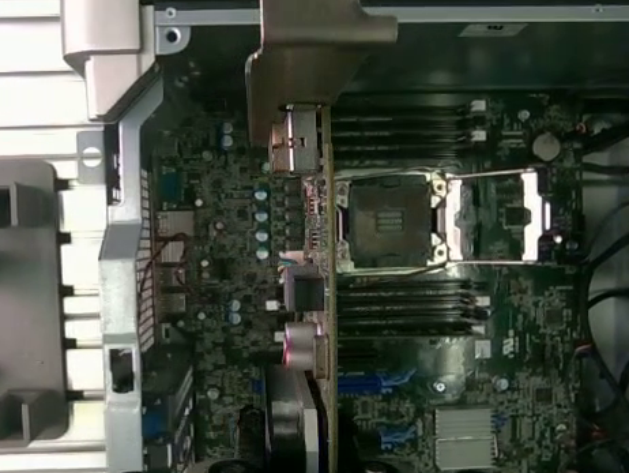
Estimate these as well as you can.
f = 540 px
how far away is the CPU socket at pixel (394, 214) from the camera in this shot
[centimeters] 38.9 centimeters.
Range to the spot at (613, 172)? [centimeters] 41.9 centimeters.
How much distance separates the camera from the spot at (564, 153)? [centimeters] 40.4 centimeters.
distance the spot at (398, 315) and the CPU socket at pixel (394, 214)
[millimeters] 72 millimeters.
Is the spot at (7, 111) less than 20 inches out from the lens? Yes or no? Yes.
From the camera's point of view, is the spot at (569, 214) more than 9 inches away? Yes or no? Yes.
